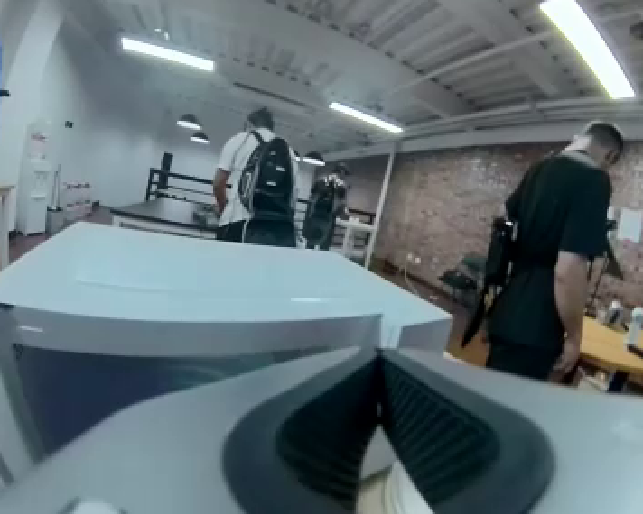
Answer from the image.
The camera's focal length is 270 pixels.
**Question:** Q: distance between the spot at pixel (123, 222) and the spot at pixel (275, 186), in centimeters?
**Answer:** Approx. 98cm.

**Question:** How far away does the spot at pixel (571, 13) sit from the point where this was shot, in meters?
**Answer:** Approx. 0.64m.

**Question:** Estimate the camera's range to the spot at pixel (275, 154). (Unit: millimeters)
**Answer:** Approx. 1253mm.

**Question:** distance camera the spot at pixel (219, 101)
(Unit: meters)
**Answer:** Approx. 4.31m.

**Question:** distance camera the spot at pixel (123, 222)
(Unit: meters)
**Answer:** Approx. 1.48m.

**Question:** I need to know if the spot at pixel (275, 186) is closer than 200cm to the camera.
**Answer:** Yes.

